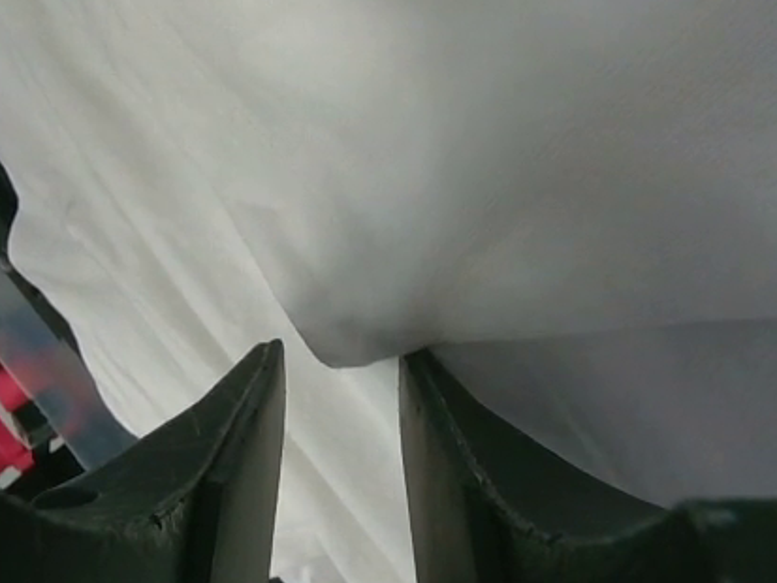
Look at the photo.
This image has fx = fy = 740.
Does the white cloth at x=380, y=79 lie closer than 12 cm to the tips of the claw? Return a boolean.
true
